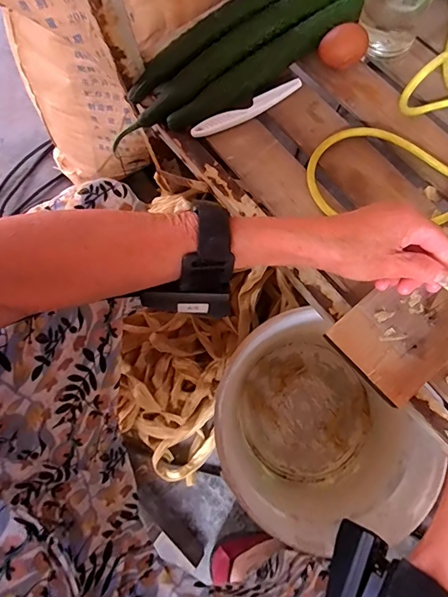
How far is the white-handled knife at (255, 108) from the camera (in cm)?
43.1
